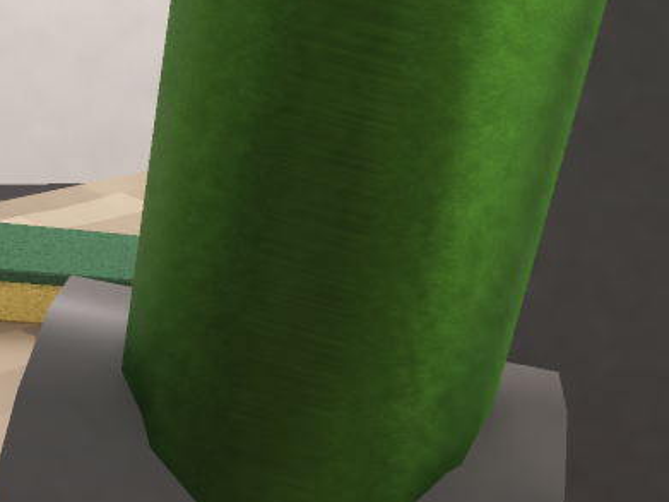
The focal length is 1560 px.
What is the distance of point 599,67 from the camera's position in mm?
436

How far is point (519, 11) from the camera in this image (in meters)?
0.211

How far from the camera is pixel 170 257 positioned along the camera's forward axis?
9.49 inches

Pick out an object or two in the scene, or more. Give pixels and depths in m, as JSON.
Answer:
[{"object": "sponge", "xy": [23, 266], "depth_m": 0.688}]

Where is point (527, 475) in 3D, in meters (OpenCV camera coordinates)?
(0.032, 0.038, 0.260)

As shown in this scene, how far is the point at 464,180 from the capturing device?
0.730ft

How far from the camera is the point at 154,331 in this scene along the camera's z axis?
24.9 cm

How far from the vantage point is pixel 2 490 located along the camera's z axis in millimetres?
251

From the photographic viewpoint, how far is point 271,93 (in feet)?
0.714

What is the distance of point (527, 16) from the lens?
0.697 feet
